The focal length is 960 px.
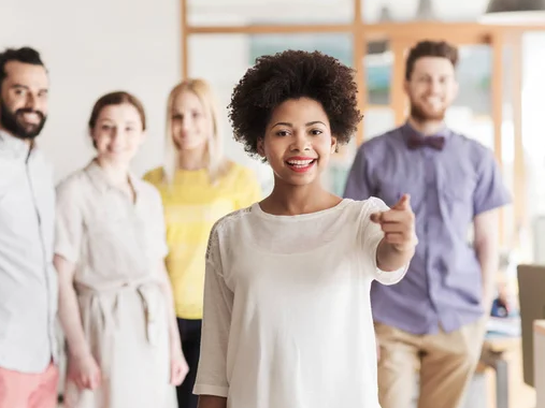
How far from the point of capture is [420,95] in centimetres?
336

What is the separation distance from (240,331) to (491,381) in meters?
2.67

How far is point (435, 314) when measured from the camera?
3.28 meters

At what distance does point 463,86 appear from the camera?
6.51 meters

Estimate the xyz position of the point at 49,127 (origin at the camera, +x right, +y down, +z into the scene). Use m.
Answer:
(-1.22, -0.42, 5.25)

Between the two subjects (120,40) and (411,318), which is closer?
(411,318)

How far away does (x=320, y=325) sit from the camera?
1661mm

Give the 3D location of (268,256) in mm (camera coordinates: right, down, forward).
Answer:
(-8, 93, 1711)

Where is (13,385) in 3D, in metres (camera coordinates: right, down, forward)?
(-0.81, 0.57, 2.97)

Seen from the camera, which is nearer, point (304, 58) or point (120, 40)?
point (304, 58)

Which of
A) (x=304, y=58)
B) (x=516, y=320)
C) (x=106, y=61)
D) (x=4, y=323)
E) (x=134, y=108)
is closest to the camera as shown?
(x=304, y=58)

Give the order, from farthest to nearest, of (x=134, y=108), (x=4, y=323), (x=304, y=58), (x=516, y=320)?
(x=516, y=320), (x=134, y=108), (x=4, y=323), (x=304, y=58)

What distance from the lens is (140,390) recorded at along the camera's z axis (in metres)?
3.44

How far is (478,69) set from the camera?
6.48m

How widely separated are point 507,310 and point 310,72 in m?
2.84

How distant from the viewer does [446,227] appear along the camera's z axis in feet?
10.8

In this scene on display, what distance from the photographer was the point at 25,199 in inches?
120

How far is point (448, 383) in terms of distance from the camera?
3337 mm

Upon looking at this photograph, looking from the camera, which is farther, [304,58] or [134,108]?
[134,108]

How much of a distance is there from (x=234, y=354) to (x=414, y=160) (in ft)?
5.74

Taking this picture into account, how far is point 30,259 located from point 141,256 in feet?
1.58

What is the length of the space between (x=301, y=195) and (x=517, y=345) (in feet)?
7.52

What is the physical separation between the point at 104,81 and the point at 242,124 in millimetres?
3882
